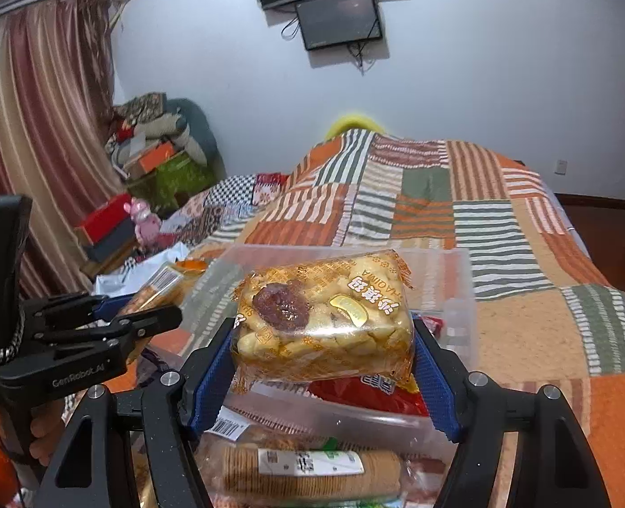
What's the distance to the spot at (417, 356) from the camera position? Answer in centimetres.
9.3 cm.
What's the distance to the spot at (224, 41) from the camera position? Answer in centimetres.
120.3 cm.
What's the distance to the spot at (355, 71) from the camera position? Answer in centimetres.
118.5 cm.
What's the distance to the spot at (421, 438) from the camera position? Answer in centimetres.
12.6 cm.
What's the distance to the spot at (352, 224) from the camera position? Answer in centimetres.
50.0 cm.
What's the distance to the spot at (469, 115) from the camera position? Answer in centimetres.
114.2 cm.
